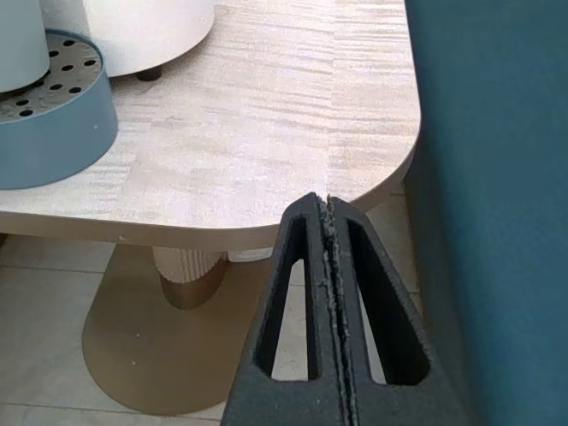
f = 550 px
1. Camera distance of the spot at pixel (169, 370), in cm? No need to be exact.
97
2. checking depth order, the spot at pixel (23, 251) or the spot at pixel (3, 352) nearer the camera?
spot at pixel (3, 352)
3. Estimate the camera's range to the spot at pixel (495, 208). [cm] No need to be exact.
74
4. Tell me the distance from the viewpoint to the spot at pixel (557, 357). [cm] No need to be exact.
58
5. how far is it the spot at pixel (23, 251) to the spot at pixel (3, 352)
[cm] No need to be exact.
26
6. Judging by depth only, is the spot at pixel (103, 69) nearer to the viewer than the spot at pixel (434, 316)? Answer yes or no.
Yes.
